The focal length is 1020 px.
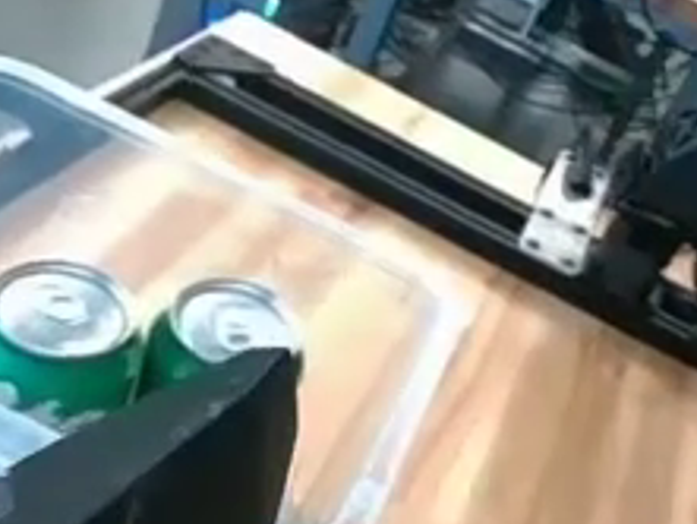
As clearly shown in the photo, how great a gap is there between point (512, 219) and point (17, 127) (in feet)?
1.343

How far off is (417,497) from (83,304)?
0.755 ft

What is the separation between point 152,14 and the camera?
2836 mm

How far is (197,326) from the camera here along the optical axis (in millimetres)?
436

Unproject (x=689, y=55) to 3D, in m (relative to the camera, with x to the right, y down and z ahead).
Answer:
(0.579, -0.353, 1.662)

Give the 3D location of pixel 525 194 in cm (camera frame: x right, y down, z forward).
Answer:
(15.3, -5.8, 86.7)

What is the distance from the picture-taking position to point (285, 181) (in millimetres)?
773

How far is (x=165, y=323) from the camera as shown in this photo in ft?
1.428

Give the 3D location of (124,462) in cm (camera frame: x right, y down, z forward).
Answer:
(-1.6, 1.5, 8.2)

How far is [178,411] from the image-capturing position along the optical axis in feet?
0.302

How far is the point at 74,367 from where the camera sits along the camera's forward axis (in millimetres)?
409

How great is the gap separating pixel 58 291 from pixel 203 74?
42.3 centimetres

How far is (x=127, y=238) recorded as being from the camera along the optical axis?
665mm

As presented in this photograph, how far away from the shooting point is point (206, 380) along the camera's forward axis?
0.330 ft

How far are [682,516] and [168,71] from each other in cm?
49.0

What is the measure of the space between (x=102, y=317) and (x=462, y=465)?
257 millimetres

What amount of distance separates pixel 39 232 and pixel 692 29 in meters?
1.310

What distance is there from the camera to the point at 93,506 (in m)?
0.075
